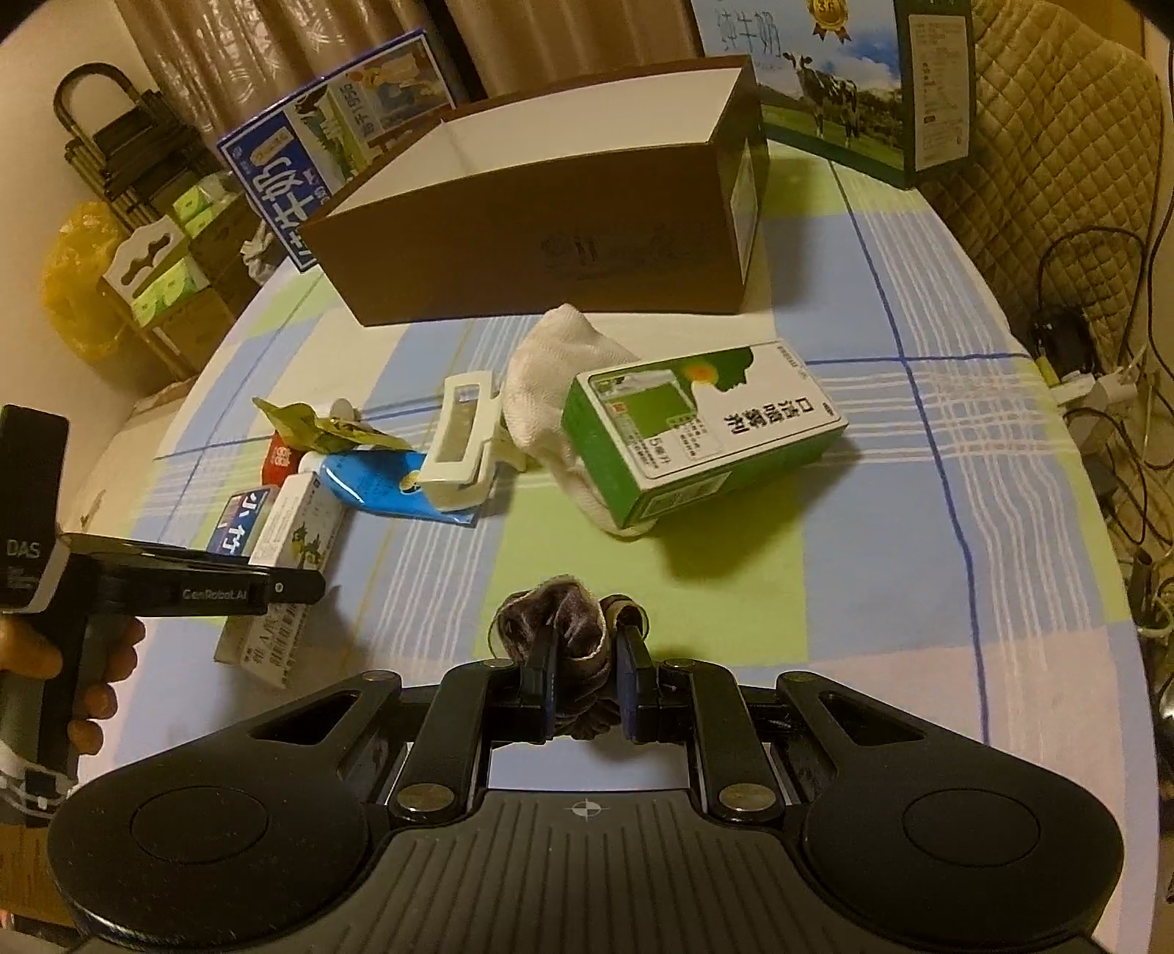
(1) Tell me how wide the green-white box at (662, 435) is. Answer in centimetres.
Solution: 5.9
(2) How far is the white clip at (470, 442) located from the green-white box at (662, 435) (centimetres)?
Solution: 12.5
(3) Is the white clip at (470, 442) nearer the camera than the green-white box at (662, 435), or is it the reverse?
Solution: green-white box
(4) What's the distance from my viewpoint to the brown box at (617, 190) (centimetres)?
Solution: 27.3
